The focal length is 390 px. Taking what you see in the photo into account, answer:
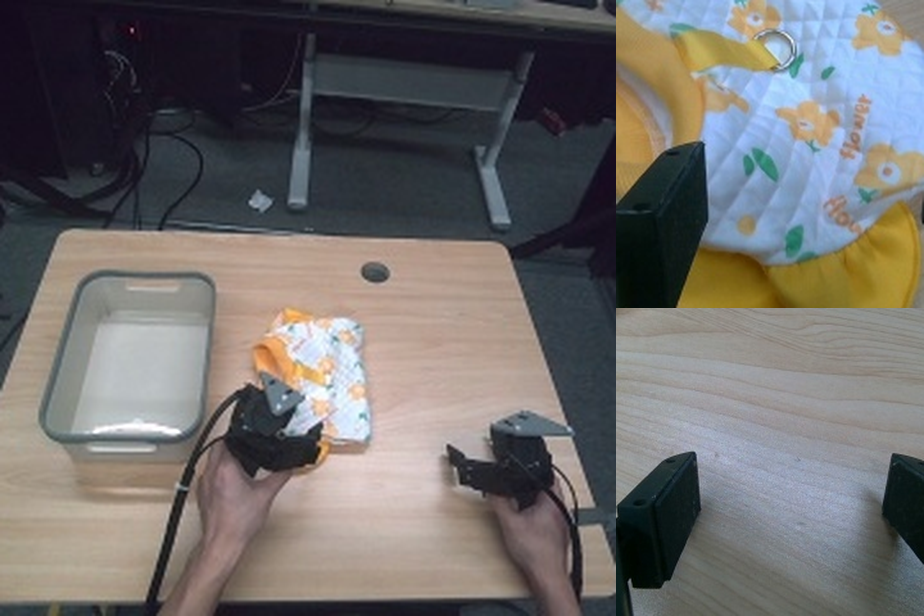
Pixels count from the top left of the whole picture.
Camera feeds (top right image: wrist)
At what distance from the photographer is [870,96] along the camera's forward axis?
6.54 inches

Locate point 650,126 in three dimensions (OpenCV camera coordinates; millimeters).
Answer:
(-53, -12, 171)

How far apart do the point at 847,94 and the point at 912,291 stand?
84 mm

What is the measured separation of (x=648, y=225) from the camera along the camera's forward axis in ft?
0.227

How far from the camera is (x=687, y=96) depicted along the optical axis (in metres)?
0.152

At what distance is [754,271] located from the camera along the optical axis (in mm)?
138

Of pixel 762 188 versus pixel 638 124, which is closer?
pixel 762 188

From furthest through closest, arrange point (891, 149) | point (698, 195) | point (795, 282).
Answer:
point (891, 149)
point (795, 282)
point (698, 195)

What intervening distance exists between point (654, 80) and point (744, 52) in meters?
0.047

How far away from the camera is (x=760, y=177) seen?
5.38 inches

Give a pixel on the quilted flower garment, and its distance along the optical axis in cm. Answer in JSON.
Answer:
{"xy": [793, 105], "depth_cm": 18.0}

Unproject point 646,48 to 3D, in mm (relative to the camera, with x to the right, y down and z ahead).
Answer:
(-53, -45, 165)

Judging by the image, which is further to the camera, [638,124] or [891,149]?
[638,124]

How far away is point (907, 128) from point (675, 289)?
0.114 meters

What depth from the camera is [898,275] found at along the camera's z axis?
145 mm

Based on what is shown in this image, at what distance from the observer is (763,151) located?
5.61 inches

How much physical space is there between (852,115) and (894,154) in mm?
27

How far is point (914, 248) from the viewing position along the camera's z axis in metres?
0.148
